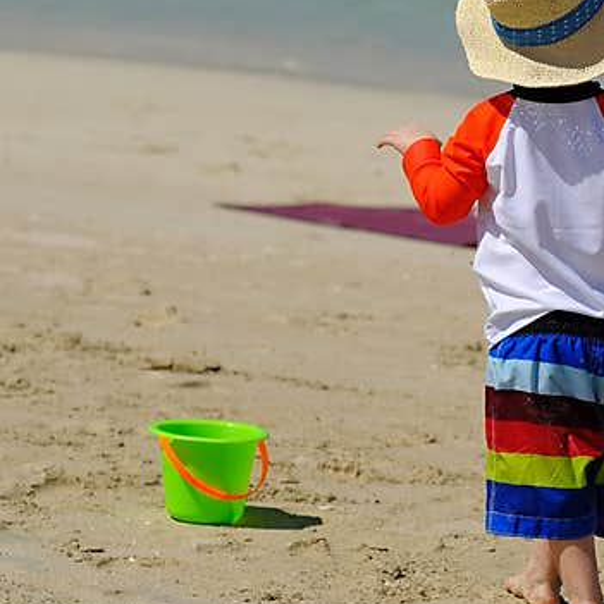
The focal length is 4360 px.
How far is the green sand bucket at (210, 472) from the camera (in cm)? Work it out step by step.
Edges: (160, 470), (269, 470)
Real span ≈ 22.2 cm
Apparent span = 269 - 160 = 109 px
Distance from the camera = focal length · real span / apparent span = 4360 · 22.2 / 109 = 888.0 cm
